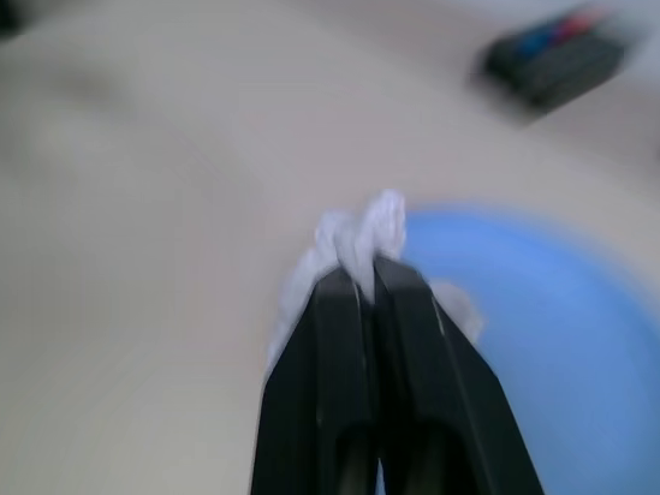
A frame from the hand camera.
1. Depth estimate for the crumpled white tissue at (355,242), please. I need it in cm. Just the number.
10
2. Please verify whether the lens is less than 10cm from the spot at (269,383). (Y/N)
Y.
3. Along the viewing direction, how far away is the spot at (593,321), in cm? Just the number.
27
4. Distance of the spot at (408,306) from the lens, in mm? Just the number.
72
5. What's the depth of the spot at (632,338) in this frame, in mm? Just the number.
257
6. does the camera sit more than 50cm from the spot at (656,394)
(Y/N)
N.
